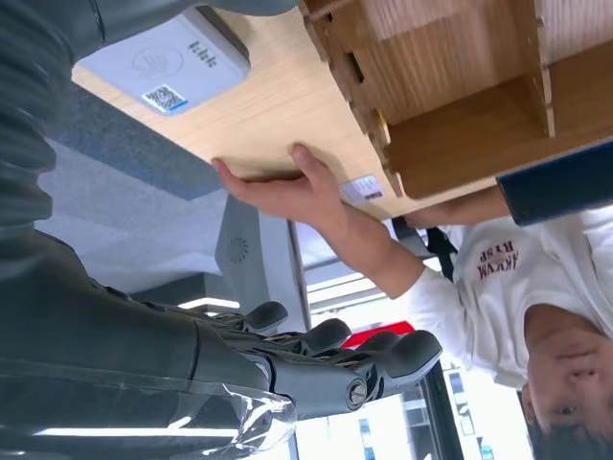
Camera-to-pixel x=306, y=131 range? (in cm) Roughly is fine.
Answer:
43
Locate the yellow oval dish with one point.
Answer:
Not in frame
Range to pixel x=475, y=139? (in cm) Roughly is fine.
Answer:
27
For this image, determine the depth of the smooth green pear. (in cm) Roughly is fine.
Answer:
Smooth green pear not found
